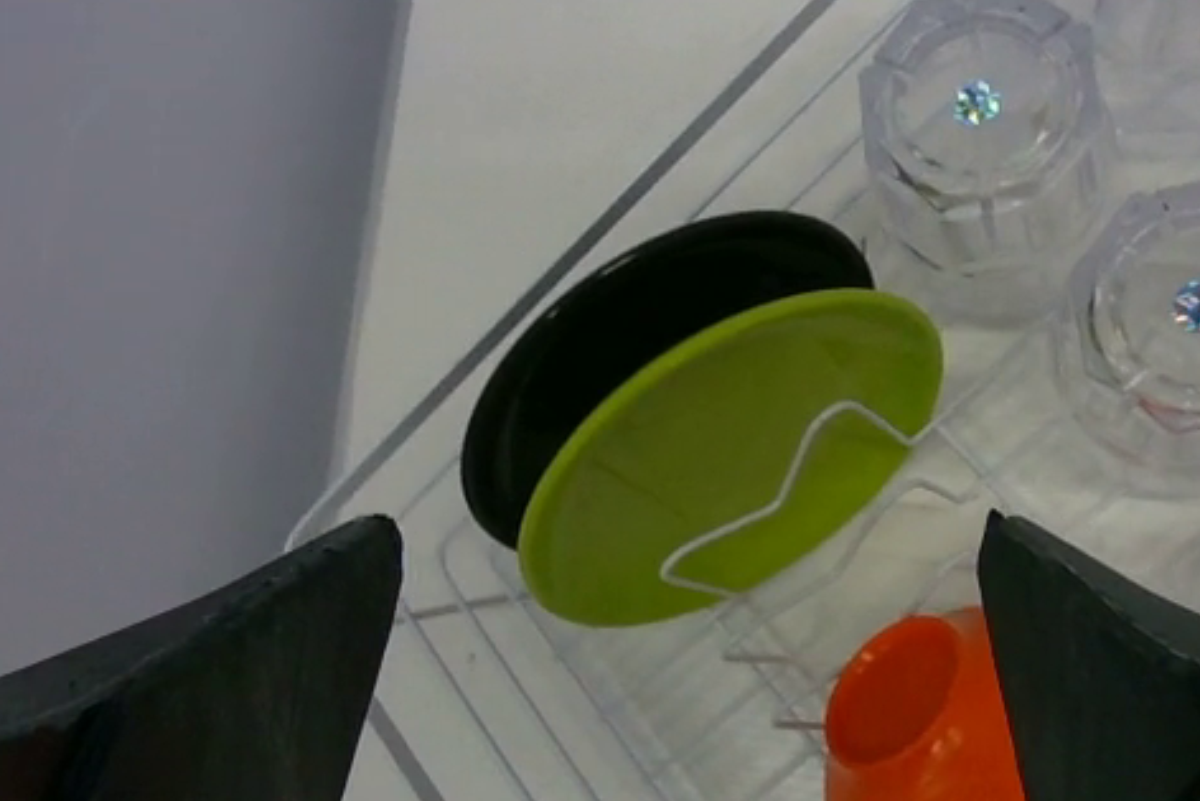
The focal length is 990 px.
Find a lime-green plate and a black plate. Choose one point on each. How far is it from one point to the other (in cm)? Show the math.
Lime-green plate: pixel (687, 448), depth ~ 28.6 cm
Black plate: pixel (687, 280), depth ~ 28.0 cm
Difference across the image ~ 4.7 cm
Depth difference = 28.6 - 28.0 = 0.6 cm
Straight-line distance = sqrt(difference across the image**2 + depth difference**2) = sqrt(4.7**2 + 0.6**2) = 4.7 cm
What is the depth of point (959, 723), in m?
0.25
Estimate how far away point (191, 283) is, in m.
0.42
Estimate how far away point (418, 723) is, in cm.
43.5
